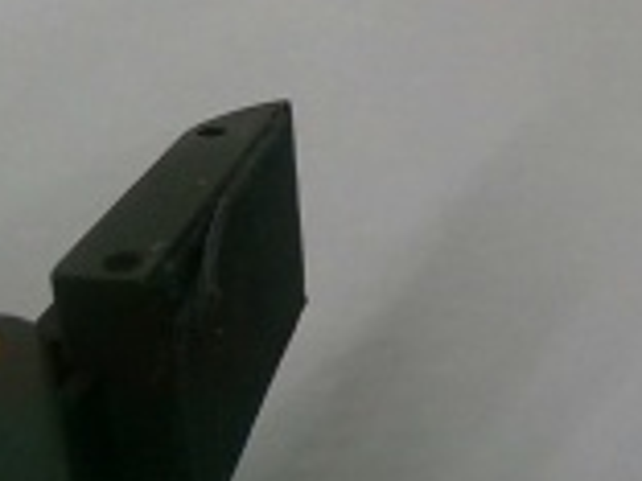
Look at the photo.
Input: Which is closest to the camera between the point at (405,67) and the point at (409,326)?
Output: The point at (409,326).
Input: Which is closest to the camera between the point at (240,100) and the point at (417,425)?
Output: The point at (417,425).
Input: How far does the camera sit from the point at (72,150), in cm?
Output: 15.7 centimetres.
